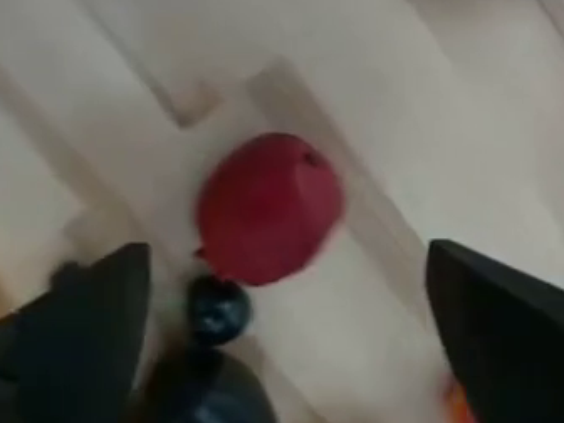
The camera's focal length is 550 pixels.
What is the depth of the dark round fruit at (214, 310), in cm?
19.2
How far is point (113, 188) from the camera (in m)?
0.19
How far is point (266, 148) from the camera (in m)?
0.16
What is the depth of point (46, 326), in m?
0.07
